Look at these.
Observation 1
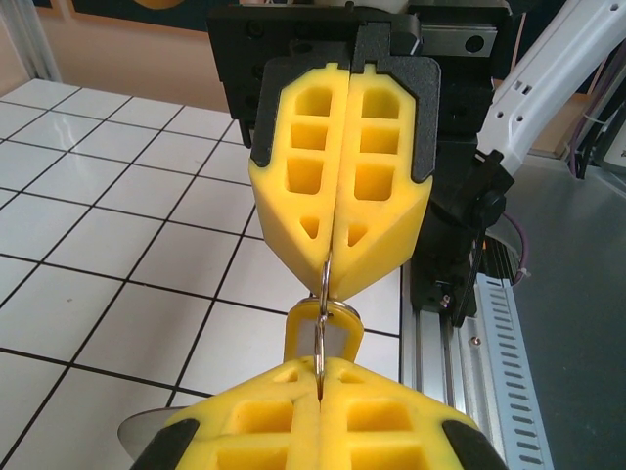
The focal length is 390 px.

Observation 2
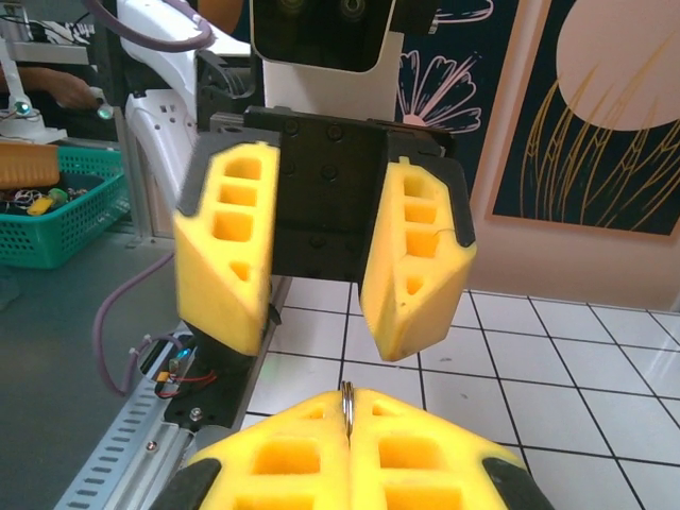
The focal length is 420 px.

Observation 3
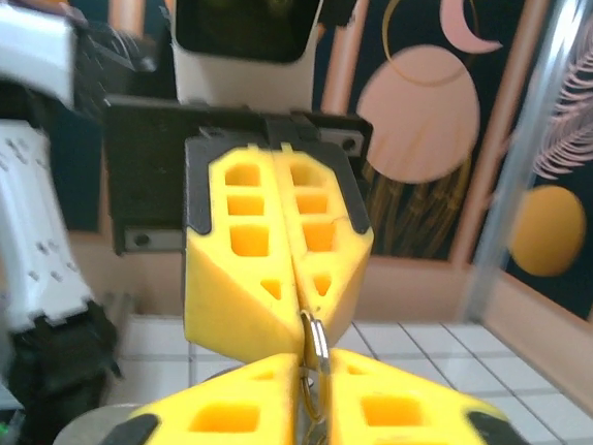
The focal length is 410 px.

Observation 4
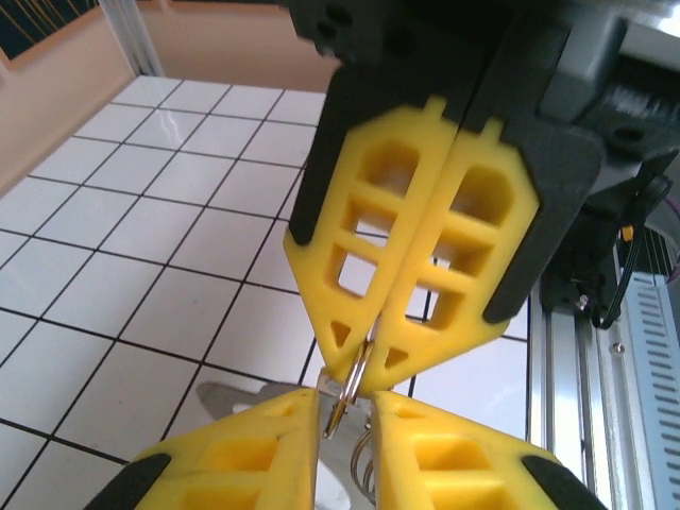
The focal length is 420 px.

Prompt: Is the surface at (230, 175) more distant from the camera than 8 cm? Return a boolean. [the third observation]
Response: true

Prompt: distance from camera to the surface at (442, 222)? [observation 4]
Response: The surface at (442, 222) sits 8 cm from the camera.

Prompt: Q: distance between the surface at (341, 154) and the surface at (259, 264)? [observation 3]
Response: Taking depth into account, the surface at (341, 154) and the surface at (259, 264) are 5 cm apart.

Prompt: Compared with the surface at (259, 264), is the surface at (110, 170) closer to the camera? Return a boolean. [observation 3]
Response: false

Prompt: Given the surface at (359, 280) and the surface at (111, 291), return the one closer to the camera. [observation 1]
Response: Between the surface at (359, 280) and the surface at (111, 291), the one that comes first in depth is the surface at (359, 280).

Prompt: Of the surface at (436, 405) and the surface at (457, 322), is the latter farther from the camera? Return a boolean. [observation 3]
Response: true

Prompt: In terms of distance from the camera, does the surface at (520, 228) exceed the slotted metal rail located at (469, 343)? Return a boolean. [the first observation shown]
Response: true

